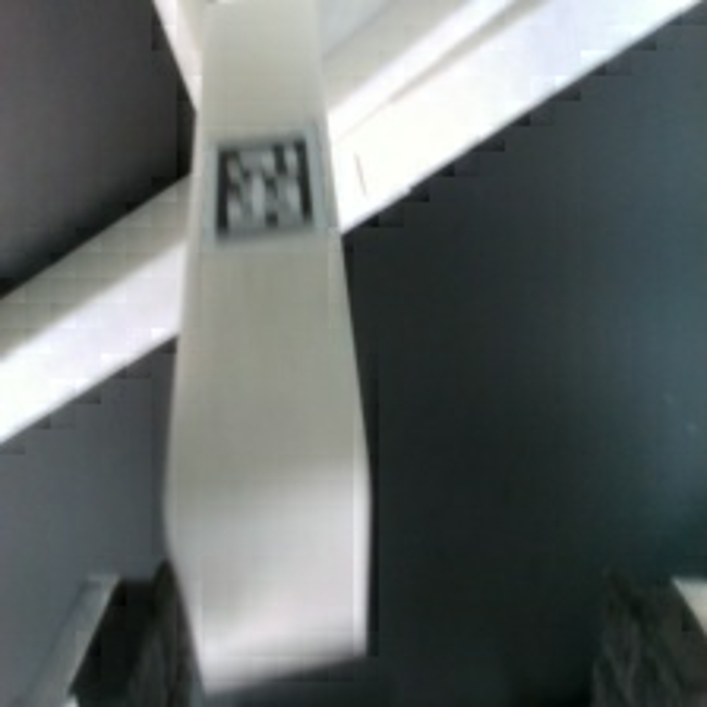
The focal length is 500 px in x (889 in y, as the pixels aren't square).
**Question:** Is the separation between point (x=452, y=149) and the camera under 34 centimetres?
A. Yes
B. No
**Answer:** A.

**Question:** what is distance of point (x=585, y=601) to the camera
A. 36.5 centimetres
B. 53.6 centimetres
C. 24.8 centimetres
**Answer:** A.

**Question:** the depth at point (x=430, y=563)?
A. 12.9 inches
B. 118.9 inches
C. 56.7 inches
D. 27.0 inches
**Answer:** A.

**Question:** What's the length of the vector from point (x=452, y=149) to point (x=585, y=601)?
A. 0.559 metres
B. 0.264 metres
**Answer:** B.

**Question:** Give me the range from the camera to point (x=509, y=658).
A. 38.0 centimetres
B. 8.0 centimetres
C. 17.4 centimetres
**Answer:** A.

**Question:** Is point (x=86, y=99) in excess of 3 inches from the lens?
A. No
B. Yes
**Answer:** B.

